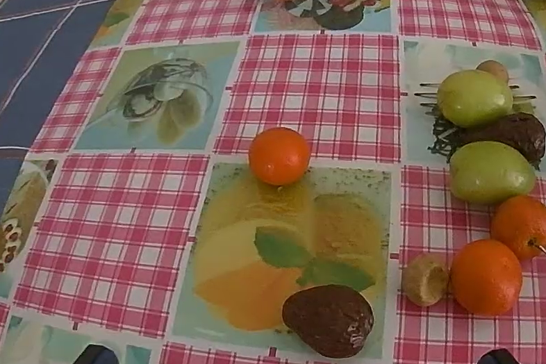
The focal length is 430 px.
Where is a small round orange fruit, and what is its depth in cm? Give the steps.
Pixel: (276, 153)
Edges: (248, 156), (310, 156)
Size in pixels = 310 - 248 = 62 px
Actual size ~ 3.6 cm
Distance = focal length * actual size / size in pixels = 430 * 3.6 / 62 = 25.0 cm
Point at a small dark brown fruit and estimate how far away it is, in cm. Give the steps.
Pixel: (334, 319)
Edges: (299, 292), (363, 343)
Size in pixels = sqrt((363 - 299)**2 + (343 - 292)**2) = 82 px
Actual size ~ 3.9 cm
Distance = focal length * actual size / size in pixels = 430 * 3.9 / 82 = 20.5 cm
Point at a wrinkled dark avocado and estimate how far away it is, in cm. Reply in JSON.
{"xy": [519, 131], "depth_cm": 22.6}
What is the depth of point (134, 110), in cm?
31.0
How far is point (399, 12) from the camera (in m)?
0.325
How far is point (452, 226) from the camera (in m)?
0.236
